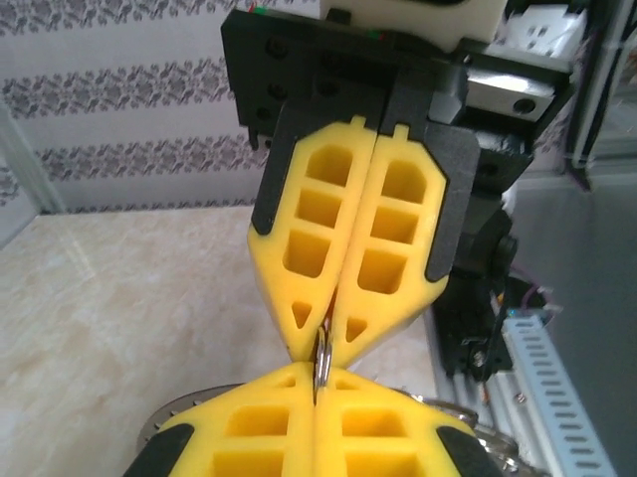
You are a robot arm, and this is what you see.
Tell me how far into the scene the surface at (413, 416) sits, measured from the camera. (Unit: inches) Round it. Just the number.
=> 3
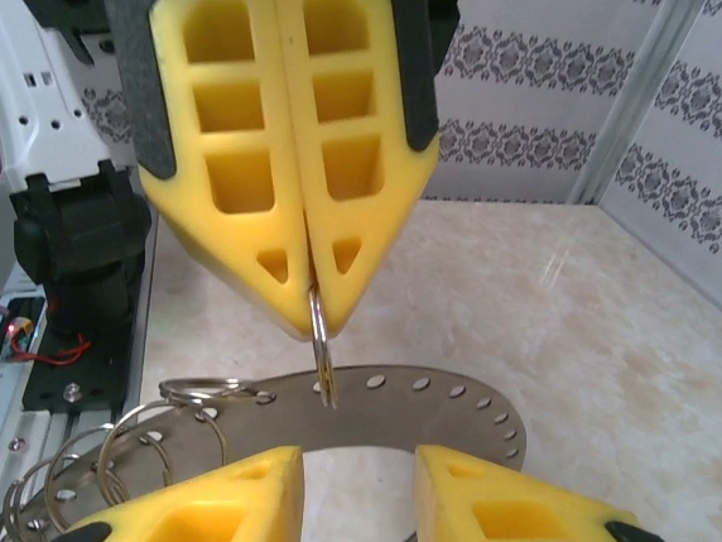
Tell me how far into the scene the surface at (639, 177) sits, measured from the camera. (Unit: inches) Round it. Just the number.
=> 32
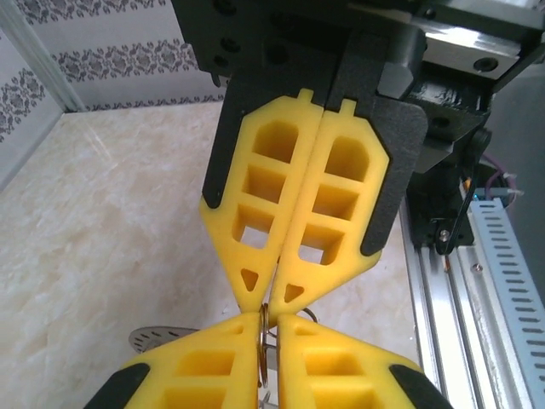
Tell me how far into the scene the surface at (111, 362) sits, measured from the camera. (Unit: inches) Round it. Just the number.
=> 15
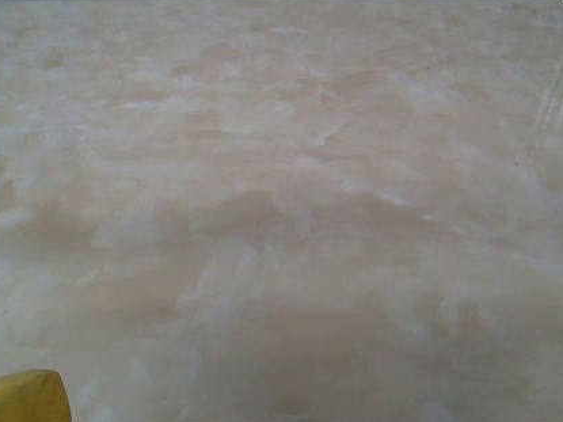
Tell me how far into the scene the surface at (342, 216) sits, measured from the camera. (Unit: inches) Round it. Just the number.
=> 10
